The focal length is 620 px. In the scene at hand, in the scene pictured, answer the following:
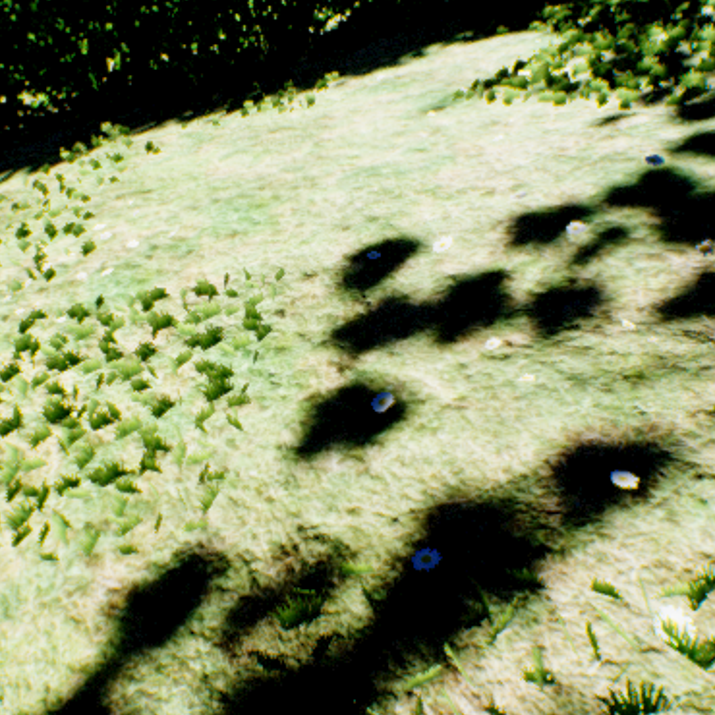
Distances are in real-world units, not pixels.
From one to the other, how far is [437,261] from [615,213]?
78cm

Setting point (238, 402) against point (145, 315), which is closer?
point (238, 402)

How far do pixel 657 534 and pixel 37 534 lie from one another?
76.2 inches

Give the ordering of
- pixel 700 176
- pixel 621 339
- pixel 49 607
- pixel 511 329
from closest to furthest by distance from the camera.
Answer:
pixel 49 607 → pixel 621 339 → pixel 511 329 → pixel 700 176

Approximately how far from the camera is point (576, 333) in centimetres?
227

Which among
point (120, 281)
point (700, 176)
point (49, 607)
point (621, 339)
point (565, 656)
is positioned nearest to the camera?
point (565, 656)

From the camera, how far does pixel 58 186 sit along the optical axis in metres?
5.32

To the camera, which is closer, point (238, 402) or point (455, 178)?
point (238, 402)

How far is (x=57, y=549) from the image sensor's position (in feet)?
6.73

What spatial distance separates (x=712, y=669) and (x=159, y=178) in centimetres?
448

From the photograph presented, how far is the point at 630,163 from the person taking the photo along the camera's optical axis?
316cm

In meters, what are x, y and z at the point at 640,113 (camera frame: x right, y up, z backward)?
(1.57, 1.39, -3.64)

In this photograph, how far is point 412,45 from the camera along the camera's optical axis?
6381mm

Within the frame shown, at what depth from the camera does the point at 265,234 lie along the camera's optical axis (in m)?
3.48

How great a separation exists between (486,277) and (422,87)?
3016mm

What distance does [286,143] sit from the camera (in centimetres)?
463

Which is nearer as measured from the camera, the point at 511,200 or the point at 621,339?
the point at 621,339

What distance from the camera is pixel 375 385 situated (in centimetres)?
231

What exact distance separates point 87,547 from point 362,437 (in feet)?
3.24

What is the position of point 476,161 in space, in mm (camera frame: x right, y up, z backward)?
(655, 1132, -3584)

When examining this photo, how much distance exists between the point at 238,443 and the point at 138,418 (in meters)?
0.48

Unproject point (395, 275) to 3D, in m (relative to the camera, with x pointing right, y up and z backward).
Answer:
(0.15, 0.38, -2.85)

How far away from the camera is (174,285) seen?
3.29m
